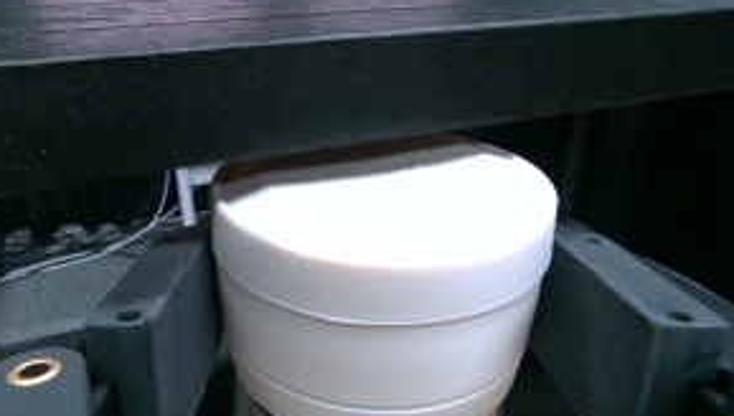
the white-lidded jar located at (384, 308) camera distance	3 inches
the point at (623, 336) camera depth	3 inches
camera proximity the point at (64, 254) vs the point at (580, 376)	the point at (580, 376)
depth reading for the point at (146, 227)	75 inches
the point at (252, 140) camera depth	3 inches
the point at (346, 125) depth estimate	3 inches
